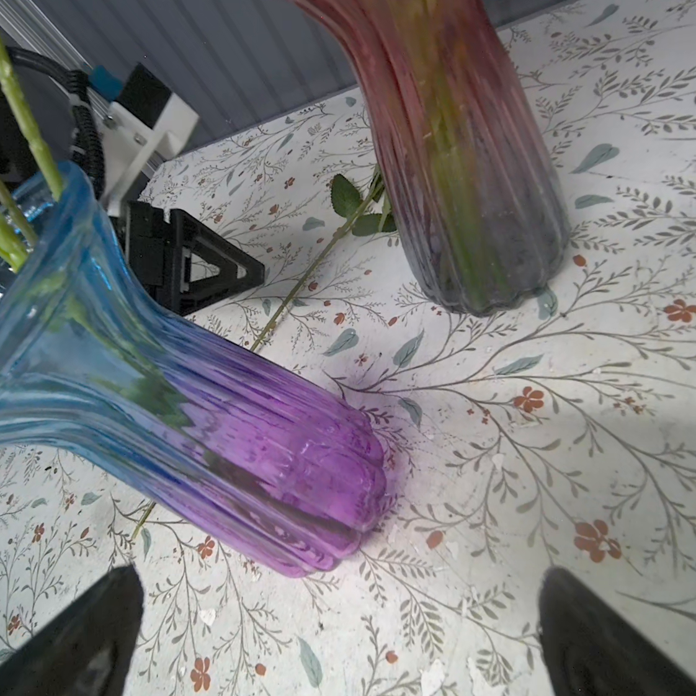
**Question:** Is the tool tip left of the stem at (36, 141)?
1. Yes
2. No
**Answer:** 2.

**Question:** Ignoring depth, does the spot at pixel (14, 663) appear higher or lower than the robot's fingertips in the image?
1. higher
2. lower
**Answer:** 2.

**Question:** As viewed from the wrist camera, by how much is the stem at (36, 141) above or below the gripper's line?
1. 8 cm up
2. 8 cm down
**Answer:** 1.

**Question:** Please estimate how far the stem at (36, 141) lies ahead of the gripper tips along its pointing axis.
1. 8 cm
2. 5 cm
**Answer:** 1.

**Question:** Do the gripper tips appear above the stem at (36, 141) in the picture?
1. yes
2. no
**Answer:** 2.

